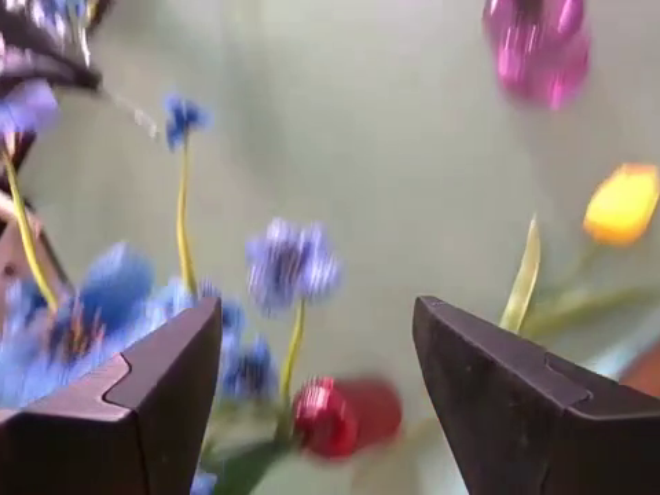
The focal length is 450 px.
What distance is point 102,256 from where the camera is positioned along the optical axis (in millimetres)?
634

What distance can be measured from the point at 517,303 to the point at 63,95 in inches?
32.16

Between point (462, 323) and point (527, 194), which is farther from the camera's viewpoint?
point (527, 194)

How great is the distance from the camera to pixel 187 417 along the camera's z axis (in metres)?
0.074

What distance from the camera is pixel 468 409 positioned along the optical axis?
0.283 ft

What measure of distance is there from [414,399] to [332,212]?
0.630 ft

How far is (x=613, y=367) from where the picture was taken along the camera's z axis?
314mm

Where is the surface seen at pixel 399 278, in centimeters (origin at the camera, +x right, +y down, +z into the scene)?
(6.1, 2.8, 41.2)

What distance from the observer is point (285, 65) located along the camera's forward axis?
516mm

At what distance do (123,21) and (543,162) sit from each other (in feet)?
2.263

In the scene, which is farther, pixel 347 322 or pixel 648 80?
pixel 347 322

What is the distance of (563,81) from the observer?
1.152 feet

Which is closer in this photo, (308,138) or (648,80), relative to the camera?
(648,80)

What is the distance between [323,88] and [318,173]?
3.80 inches

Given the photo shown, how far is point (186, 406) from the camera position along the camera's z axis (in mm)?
73

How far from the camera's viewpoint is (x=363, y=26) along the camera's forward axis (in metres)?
0.470

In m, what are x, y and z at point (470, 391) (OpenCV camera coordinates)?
(0.026, 0.026, 0.085)

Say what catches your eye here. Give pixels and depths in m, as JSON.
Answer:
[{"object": "red vase", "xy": [345, 411], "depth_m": 0.319}]
